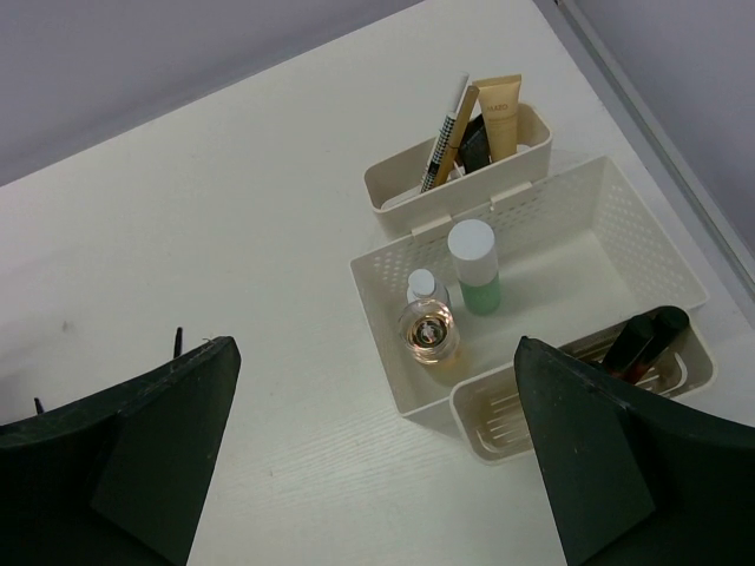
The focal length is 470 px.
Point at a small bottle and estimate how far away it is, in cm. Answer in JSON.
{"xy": [470, 238], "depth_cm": 30.0}
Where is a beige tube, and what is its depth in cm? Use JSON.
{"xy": [499, 93], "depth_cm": 29.0}
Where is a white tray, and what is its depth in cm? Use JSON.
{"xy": [588, 260], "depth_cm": 39.0}
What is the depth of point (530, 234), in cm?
38.5
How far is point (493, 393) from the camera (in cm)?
29.1
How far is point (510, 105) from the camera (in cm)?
29.4
